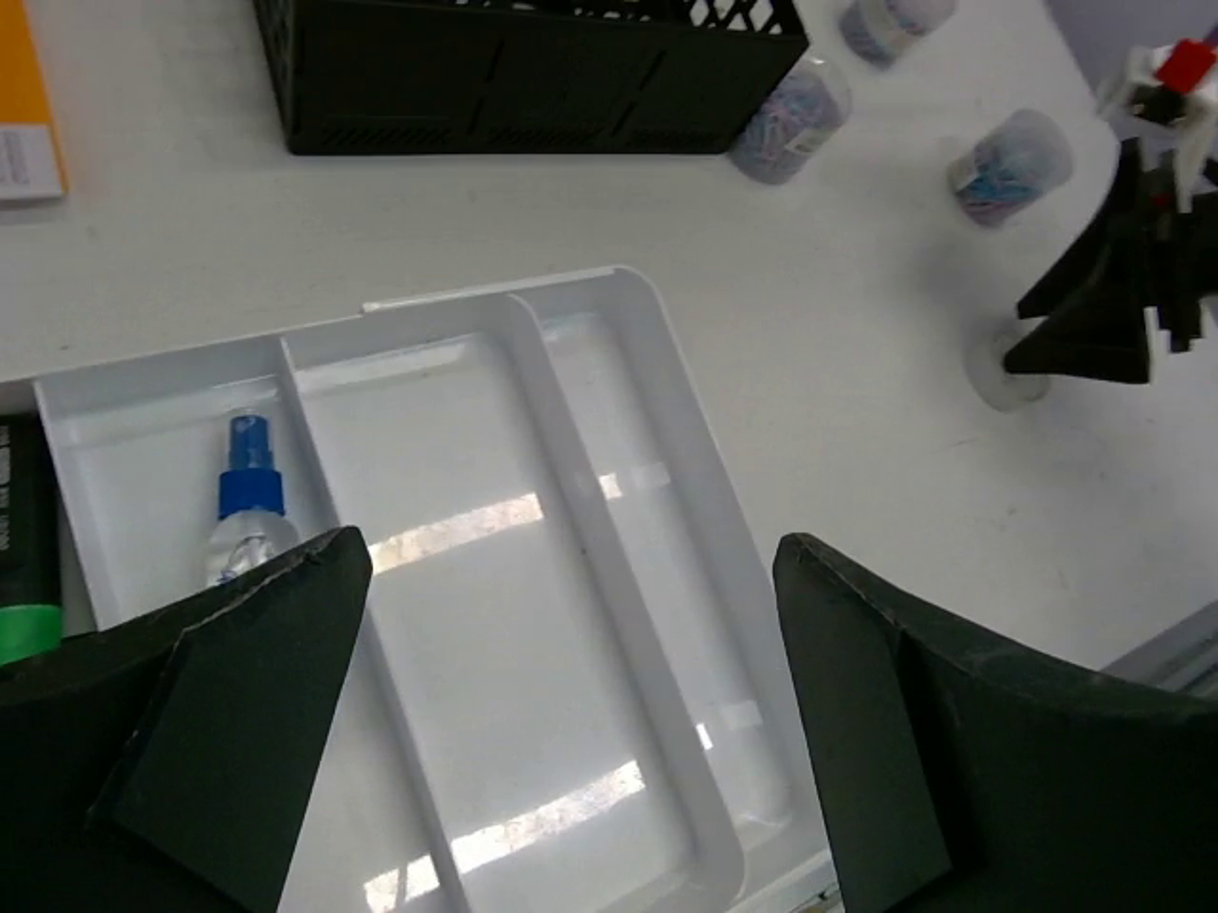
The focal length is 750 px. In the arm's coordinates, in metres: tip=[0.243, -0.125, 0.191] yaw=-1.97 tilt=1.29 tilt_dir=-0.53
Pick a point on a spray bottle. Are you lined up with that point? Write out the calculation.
Spray bottle: pixel (238, 529)
Where the gripper would land, going straight down: (410, 651)
Error right in the picture: about -0.068 m
Error up in the picture: about 0.036 m
Picture right, in the arm's axes = (cos(yaw), sin(yaw)) = (cos(-1.97), sin(-1.97)) = (-0.389, -0.921)
Picture up, in the arm's axes = (-sin(yaw), cos(yaw)) = (0.921, -0.389)
Move = error right * picture right + error up * picture up = -0.068 * (-0.389, -0.921) + 0.036 * (0.921, -0.389) = (0.060, 0.049) m
Target = tip + move = (0.243, -0.125) + (0.060, 0.049) = (0.303, -0.076) m
Distance to move = sqrt(0.060^2 + 0.049^2) = 0.077 m
Lined up (within 0.02 m)? 0.077 >= 0.02, so no
